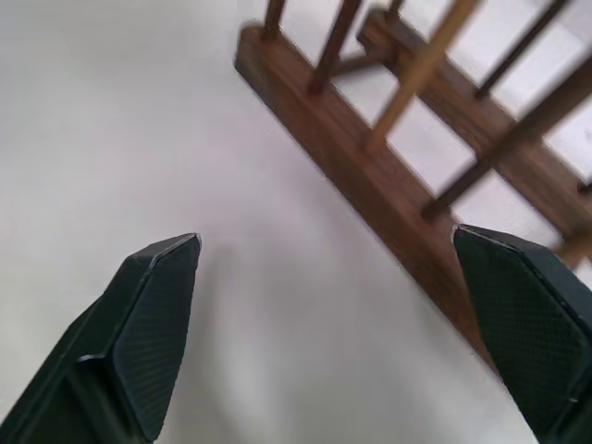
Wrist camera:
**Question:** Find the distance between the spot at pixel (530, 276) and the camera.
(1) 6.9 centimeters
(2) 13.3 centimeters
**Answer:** (1) 6.9 centimeters

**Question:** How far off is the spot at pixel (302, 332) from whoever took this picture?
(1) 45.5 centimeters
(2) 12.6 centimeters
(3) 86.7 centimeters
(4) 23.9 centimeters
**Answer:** (2) 12.6 centimeters

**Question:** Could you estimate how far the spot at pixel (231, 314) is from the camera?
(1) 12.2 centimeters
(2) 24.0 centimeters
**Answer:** (1) 12.2 centimeters

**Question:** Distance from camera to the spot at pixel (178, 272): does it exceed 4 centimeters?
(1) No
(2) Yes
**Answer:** (2) Yes

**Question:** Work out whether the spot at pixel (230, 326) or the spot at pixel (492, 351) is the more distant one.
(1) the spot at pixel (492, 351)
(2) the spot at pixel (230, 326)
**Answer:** (2) the spot at pixel (230, 326)

